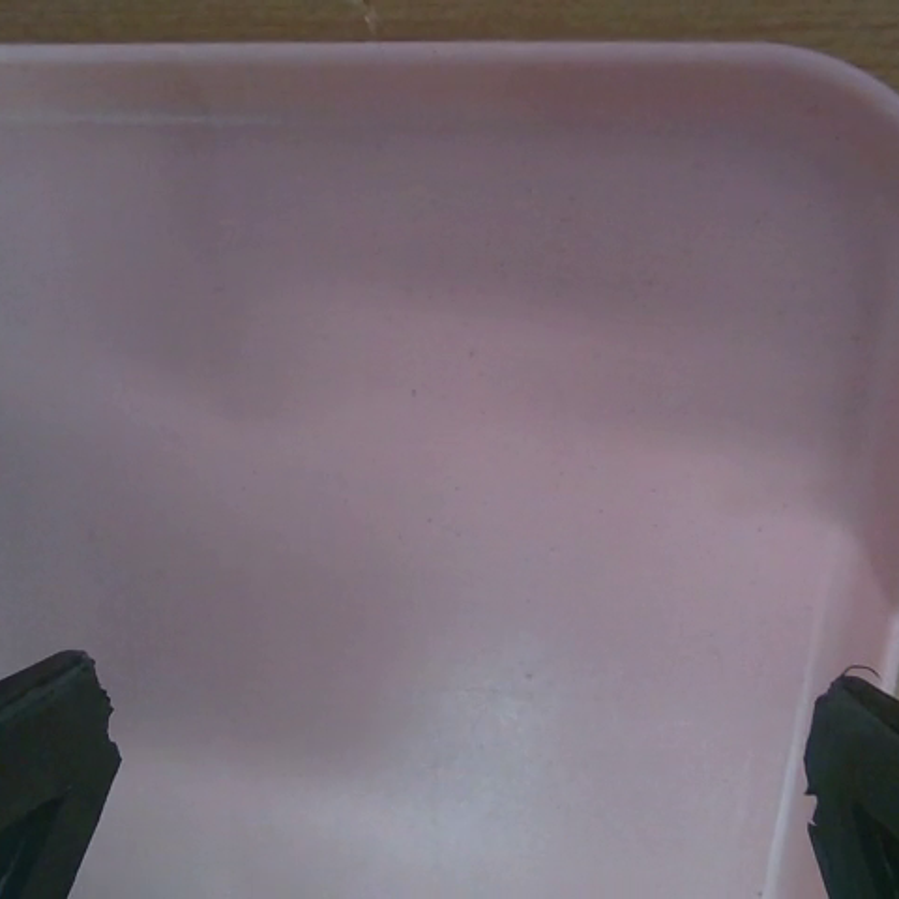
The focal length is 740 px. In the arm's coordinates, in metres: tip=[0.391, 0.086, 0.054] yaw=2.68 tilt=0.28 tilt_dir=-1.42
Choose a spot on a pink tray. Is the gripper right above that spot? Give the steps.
Pink tray: at (457, 416)
Where the gripper would land: (501, 586)
Error right in the image ~ -0.009 m
Error up in the image ~ 0.031 m
Image right, in the arm's axes = (cos(yaw), sin(yaw)) = (cos(2.68), sin(2.68)) = (-0.895, 0.445)
Image up, in the arm's axes = (-sin(yaw), cos(yaw)) = (-0.445, -0.895)
Move = error right * image right + error up * image up = -0.009 * (-0.895, 0.445) + 0.031 * (-0.445, -0.895) = (-0.006, -0.032) m
Goal = tip + move = (0.391, 0.086) + (-0.006, -0.032) = (0.385, 0.054) m
Length of the move = sqrt((-0.006)**2 + (-0.032)**2) = 0.033 m
Lined up (within 0.02 m)? 0.033 >= 0.02, so no
